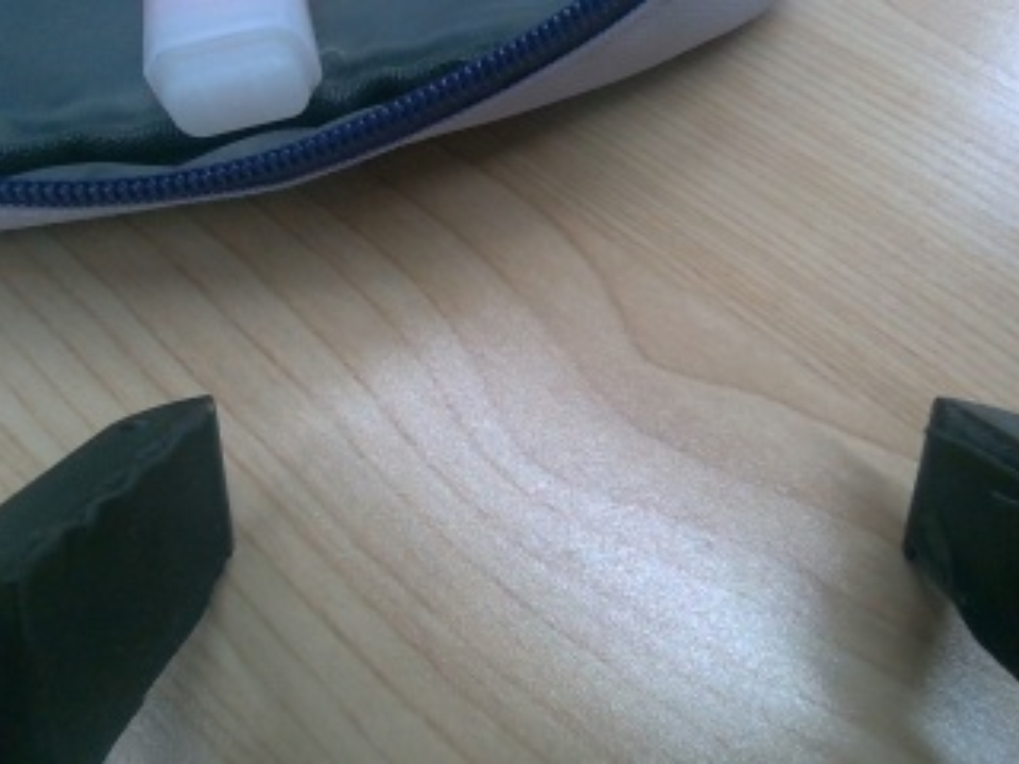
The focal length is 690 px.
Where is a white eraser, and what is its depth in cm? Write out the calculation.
Position in the image: (230, 49)
Edge pixels: (144, 68), (320, 68)
Apparent size = 320 − 144 = 176 px
True size ≈ 2.6 cm
Distance = focal length × true size / apparent size = 690 × 2.6 / 176 = 10.2 cm
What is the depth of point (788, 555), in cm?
9.5
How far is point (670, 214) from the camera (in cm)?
12.2
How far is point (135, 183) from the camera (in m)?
0.094
